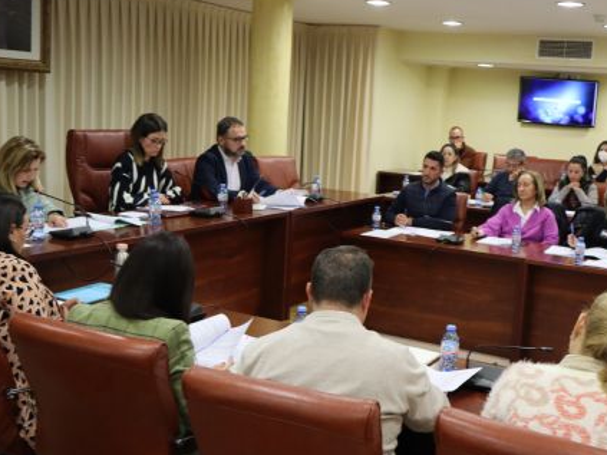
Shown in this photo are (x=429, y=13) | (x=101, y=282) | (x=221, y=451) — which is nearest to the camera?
(x=221, y=451)

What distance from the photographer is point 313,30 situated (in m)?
8.84

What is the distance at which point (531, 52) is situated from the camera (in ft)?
26.6

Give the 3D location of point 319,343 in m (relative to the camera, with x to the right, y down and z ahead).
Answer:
(0.04, 0.27, 1.85)

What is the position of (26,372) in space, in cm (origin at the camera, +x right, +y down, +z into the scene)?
(-72, 38, 210)

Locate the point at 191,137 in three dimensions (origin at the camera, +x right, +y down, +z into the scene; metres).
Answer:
(-1.07, -0.87, 7.66)

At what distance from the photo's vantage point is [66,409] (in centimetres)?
205

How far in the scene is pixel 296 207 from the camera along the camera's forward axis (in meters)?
5.27

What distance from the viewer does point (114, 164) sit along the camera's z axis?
5177 mm

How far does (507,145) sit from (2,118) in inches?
245

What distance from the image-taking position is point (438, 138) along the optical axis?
398 inches

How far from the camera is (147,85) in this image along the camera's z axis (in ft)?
23.4

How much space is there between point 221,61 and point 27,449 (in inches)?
234

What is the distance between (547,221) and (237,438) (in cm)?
375

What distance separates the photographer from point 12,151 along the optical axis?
3.75 m

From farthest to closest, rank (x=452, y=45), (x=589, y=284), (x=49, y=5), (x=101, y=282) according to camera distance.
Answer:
(x=452, y=45) → (x=49, y=5) → (x=589, y=284) → (x=101, y=282)

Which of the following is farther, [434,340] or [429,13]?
[429,13]

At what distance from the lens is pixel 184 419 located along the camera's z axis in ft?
6.68

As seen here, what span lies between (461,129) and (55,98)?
4765mm

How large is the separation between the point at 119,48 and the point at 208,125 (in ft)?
4.37

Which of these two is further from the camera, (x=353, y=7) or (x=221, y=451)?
(x=353, y=7)

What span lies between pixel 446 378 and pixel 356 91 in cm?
663

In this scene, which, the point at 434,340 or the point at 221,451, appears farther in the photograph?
the point at 434,340
